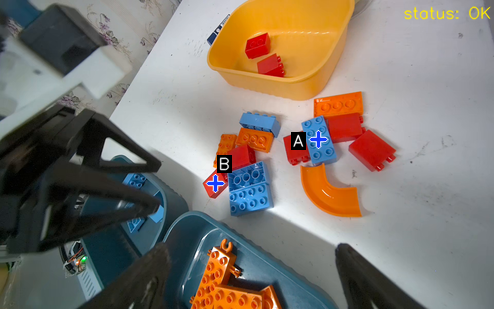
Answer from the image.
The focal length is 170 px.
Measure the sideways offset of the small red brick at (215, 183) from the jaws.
0.06 m to the left, more or less.
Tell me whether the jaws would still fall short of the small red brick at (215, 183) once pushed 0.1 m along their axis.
yes
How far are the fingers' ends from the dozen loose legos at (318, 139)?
Around 0.19 m to the dozen loose legos at (318, 139).
